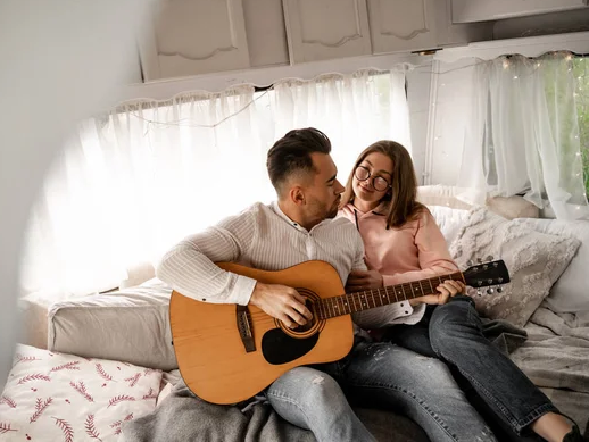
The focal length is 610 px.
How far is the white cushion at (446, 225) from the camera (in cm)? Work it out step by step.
Edges: (429, 211), (469, 211)
Physical size ≈ 15.6 cm
Size in the image = 469 − 429 = 40 px
Distance = focal length × physical size ÷ size in the image = 610 × 15.6 ÷ 40 = 237.9 cm
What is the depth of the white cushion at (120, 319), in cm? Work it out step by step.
Edges: (48, 325), (169, 325)
Physical size ≈ 34.9 cm
Size in the image = 169 − 48 = 121 px
Distance = focal length × physical size ÷ size in the image = 610 × 34.9 ÷ 121 = 175.9 cm
